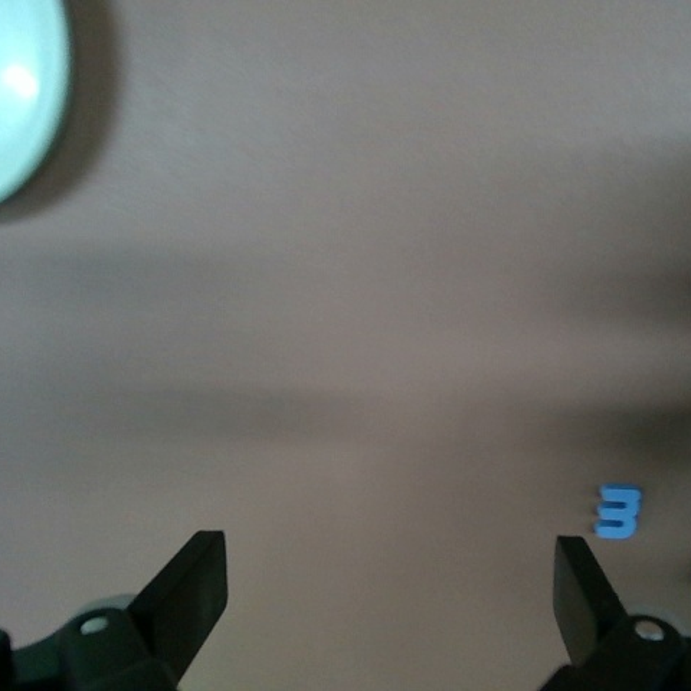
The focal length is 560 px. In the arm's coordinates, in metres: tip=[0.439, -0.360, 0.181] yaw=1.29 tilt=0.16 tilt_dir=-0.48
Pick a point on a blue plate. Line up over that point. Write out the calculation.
Blue plate: at (13, 39)
Where the gripper would land: (419, 377)
Offset right in the image ≈ -0.212 m
Offset up in the image ≈ 0.195 m
Image right, in the arm's axes = (cos(yaw), sin(yaw)) = (cos(1.29), sin(1.29)) = (0.277, 0.961)
Image up, in the arm's axes = (-sin(yaw), cos(yaw)) = (-0.961, 0.277)
Move = offset right × image right + offset up × image up = -0.212 × (0.277, 0.961) + 0.195 × (-0.961, 0.277) = (-0.246, -0.150) m
Goal = tip + move = (0.439, -0.360) + (-0.246, -0.150) = (0.193, -0.510) m
Distance to move = √((-0.246)² + (-0.150)²) = 0.288 m
Already lined up (within 0.02 m)? 0.288 ≥ 0.02, so no
